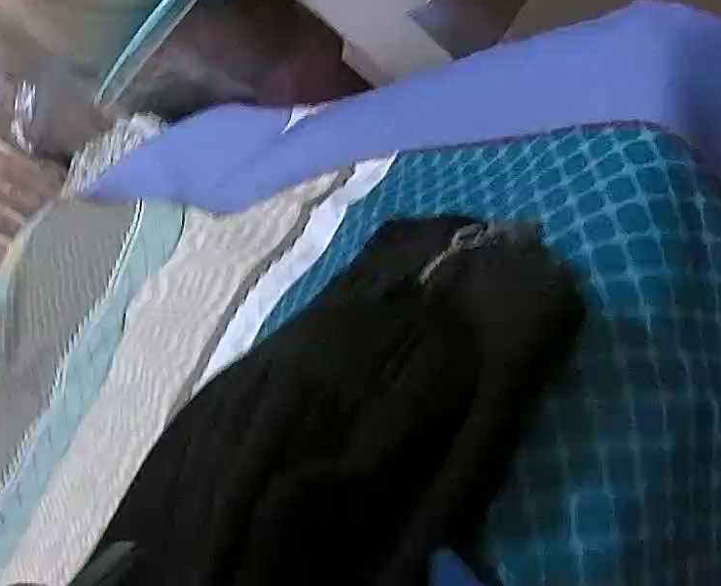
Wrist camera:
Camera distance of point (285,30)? It's roughly 55.2 cm from the lens.
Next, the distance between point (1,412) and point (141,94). Looks like 33.1 cm.
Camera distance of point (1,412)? The camera is 62.0 cm from point (1,412).
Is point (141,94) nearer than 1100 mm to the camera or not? yes
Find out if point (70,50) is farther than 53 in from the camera no
